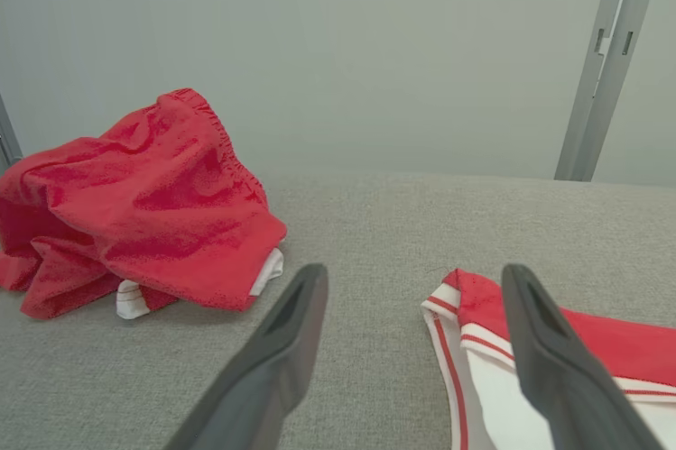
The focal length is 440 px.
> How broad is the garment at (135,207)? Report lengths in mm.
114 mm
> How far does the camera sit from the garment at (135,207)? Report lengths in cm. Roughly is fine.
24 cm
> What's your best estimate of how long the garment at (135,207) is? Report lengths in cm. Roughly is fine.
18 cm
